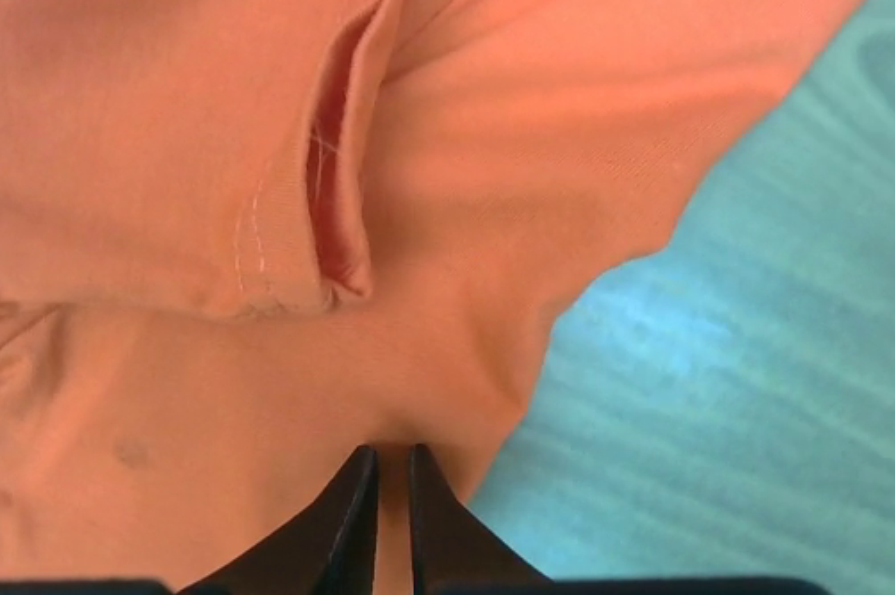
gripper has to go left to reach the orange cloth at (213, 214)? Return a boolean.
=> true
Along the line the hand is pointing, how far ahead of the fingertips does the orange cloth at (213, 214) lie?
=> 0.026 m
